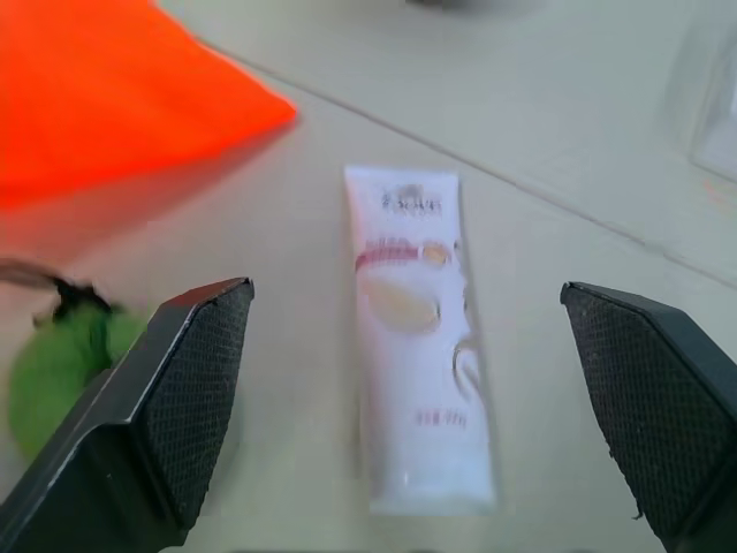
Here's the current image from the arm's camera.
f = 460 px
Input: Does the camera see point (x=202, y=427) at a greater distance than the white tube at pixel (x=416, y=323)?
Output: No.
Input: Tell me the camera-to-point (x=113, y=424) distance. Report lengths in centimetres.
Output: Approx. 5.5cm.
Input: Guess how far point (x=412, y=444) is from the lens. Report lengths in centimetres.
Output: Approx. 15.8cm.
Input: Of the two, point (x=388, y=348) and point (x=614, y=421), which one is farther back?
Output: Point (x=388, y=348).
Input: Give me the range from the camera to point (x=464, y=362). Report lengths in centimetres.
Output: Approx. 17.3cm.
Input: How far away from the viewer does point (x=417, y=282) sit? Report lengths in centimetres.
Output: Approx. 19.4cm.
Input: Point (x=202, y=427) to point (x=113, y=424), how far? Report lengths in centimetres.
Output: Approx. 1.8cm.
